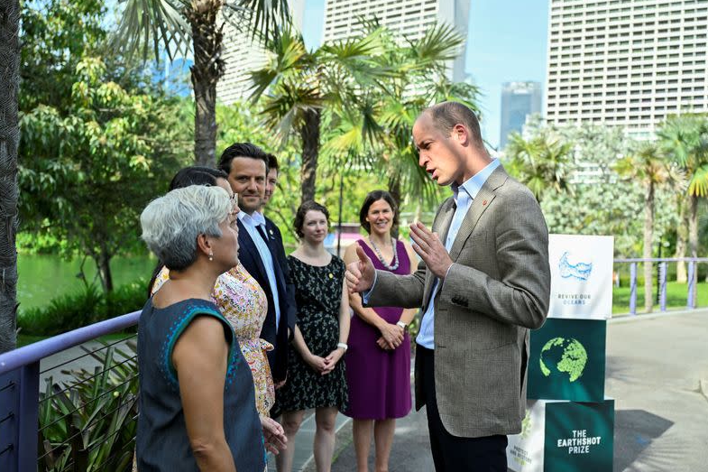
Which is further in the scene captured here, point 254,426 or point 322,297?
point 322,297

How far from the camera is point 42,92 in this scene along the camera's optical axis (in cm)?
1438

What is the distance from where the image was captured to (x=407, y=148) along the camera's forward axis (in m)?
10.5

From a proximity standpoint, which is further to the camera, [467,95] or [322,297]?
[467,95]

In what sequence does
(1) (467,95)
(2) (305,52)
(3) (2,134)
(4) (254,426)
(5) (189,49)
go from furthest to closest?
(1) (467,95)
(2) (305,52)
(5) (189,49)
(3) (2,134)
(4) (254,426)

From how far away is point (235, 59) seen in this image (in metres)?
7.93

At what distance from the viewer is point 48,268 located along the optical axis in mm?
54016

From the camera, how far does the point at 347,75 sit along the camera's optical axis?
904 cm

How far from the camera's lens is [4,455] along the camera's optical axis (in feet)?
7.00

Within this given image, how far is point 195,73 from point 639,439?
548cm

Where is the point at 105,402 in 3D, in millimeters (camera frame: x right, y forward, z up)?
(-1246, 3455, -831)

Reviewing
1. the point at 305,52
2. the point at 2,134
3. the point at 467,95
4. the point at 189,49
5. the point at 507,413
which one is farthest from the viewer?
the point at 467,95

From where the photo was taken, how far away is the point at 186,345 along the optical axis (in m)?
1.70

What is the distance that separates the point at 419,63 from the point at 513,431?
31.2ft

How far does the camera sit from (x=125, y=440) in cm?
333

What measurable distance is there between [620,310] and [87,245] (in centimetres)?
1788

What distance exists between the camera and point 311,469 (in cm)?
473

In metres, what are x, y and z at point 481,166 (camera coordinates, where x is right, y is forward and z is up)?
(0.47, 2.57, 0.26)

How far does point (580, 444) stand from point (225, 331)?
3.44 m

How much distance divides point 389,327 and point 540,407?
1.10 meters

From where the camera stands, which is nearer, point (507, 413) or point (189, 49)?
point (507, 413)

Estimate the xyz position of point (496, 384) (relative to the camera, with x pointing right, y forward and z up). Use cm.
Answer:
(50, 241, -52)

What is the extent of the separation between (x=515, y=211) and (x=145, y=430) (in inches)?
53.8
